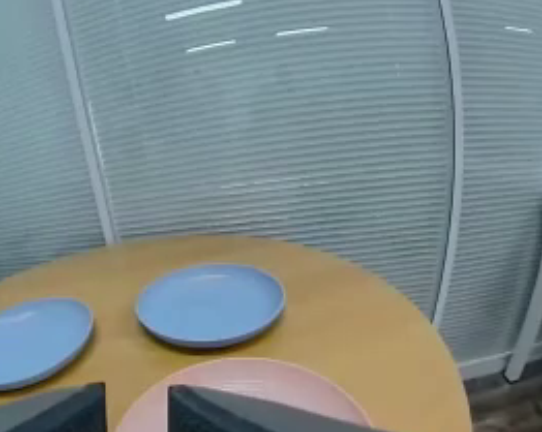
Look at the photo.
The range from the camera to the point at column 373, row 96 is 93.6 centimeters.
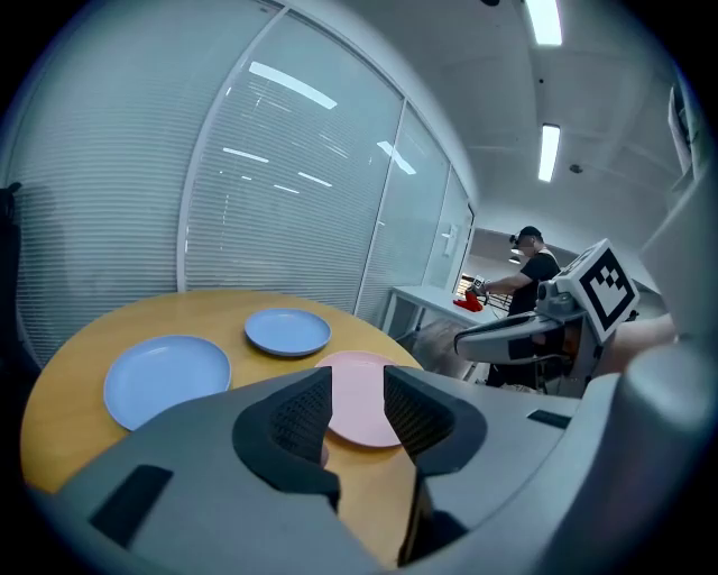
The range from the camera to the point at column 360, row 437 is 22.5 centimeters.
